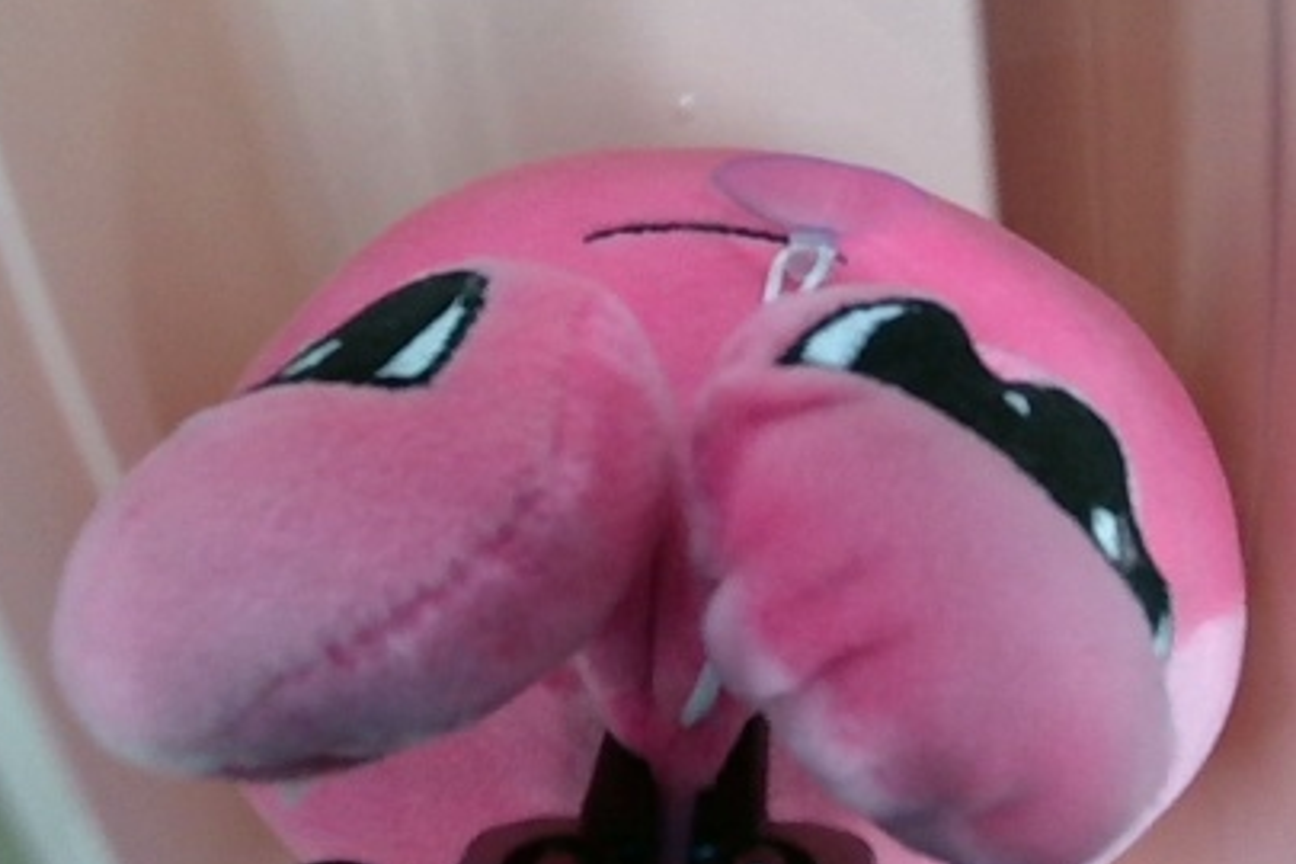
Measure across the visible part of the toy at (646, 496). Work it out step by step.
Real size ≈ 7.6 cm
Edges: (640, 155), (652, 766)
Size in the image = √((652 − 640)² + (766 − 155)²) = 611 px
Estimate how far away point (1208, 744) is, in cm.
17.9
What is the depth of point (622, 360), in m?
0.124
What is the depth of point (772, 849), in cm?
12.0
